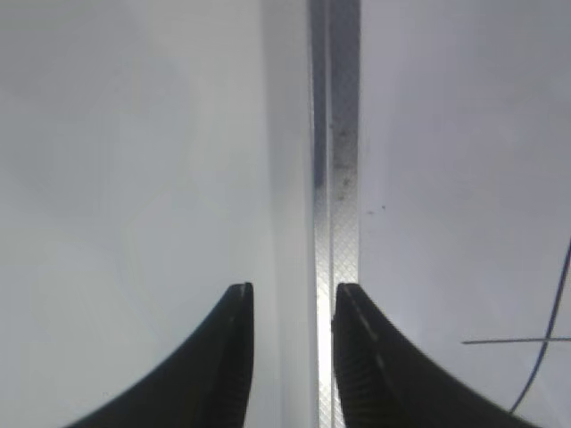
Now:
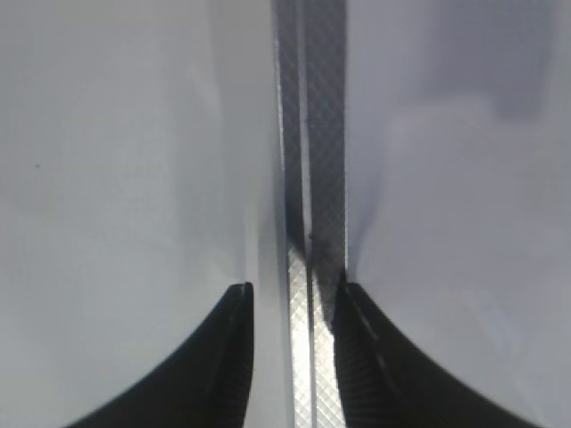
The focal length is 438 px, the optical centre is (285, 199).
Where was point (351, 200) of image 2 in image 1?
[365, 108]
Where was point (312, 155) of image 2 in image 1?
[335, 70]
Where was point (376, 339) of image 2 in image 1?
on the gripper
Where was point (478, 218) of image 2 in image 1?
[468, 124]
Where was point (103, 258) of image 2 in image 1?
[166, 157]
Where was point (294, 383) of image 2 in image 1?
[315, 267]
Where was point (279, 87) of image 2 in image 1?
[310, 13]
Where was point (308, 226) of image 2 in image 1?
[330, 131]
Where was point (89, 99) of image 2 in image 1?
[161, 24]
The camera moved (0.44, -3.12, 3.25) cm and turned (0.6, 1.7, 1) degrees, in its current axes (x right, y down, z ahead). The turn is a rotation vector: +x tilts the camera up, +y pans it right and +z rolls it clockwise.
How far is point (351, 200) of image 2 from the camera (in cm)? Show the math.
Match in image 1: (365, 108)
Lens distortion: small
With the camera's turn undone = (365, 108) rotated by (-0.6, -1.7, -1) degrees = (350, 112)
Disparity in y = 112 - 200 = -88 px
Pixels from centre = 112 - 199 = -87 px
Depth = (focal length * move down - pixels from centre * move ahead) / disparity = (438 * (-3.12) - (-87) * 3.25) / (-88) = (-1366.56 - (-282.75)) / (-88) = -1083.81 / (-88) = 12.3 cm
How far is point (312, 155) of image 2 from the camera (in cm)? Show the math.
Match in image 1: (335, 70)
Lens distortion: small
With the camera's turn undone = (335, 70) rotated by (-0.6, -1.7, -1) degrees = (320, 75)
Disparity in y = 75 - 155 = -80 px
Pixels from centre = 75 - 199 = -124 px
Depth = (focal length * move down - pixels from centre * move ahead) / disparity = (438 * (-3.12) - (-124) * 3.25) / (-80) = (-1366.56 - (-403)) / (-80) = -963.56 / (-80) = 12.0 cm
